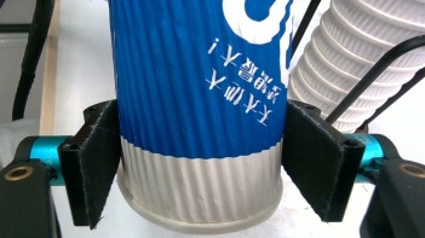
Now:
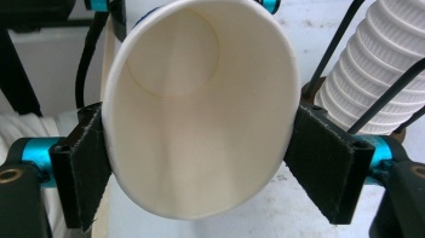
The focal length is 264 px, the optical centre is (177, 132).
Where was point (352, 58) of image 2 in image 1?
[319, 51]
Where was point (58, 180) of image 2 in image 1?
on the gripper
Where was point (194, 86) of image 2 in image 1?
hidden
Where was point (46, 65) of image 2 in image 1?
out of view
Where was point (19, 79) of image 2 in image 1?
out of view
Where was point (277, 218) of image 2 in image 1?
[252, 230]
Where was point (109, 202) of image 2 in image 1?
hidden
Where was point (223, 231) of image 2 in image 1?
out of view
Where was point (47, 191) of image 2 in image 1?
out of view
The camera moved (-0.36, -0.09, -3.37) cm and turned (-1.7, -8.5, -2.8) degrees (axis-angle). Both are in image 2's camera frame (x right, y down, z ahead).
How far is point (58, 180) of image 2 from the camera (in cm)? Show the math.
Same point in image 1: it moves with the camera, so can't triangulate
Depth by eye ≈ 7.2 cm
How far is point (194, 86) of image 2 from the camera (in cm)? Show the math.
Same point in image 1: hidden, so can't triangulate
Depth by eye ≈ 16.9 cm
